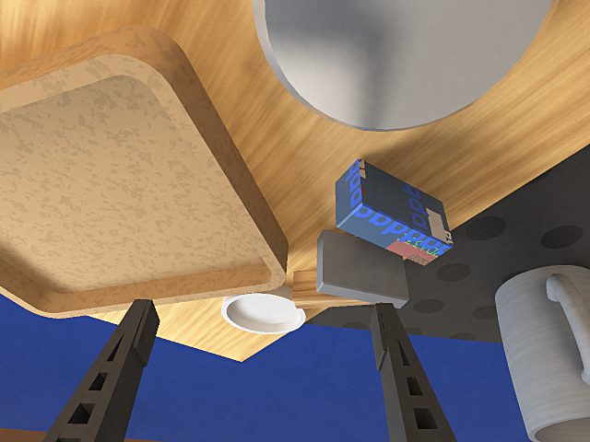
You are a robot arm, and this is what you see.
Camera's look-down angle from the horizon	41 degrees
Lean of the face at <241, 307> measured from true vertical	90 degrees
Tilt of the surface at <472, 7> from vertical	90 degrees
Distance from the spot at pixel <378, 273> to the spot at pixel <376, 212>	0.060m
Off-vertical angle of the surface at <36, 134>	90 degrees
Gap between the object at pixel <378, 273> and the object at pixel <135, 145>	0.018m
